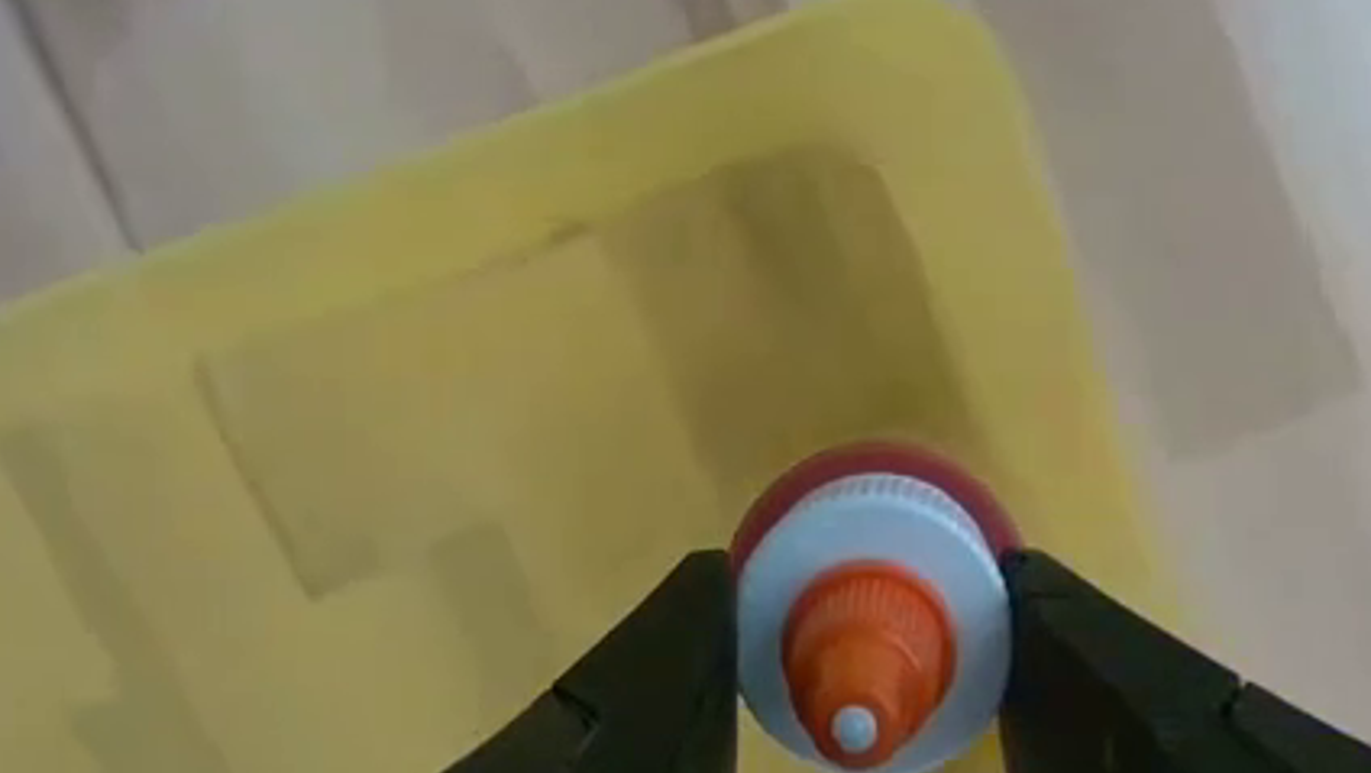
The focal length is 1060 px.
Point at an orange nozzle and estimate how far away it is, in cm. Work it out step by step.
Location: (871, 629)
Edges: (800, 719), (930, 589)
Size in pixels = √((930 - 800)² + (719 - 589)²) = 184 px
Real size ≈ 1.6 cm
Distance from the camera = focal length × real size / size in pixels = 1060 × 1.6 / 184 = 9.2 cm
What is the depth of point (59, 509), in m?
0.215
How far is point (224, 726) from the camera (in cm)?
22.0
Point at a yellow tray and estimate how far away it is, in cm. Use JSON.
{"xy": [218, 519], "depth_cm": 21.6}
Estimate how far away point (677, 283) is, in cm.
21.3
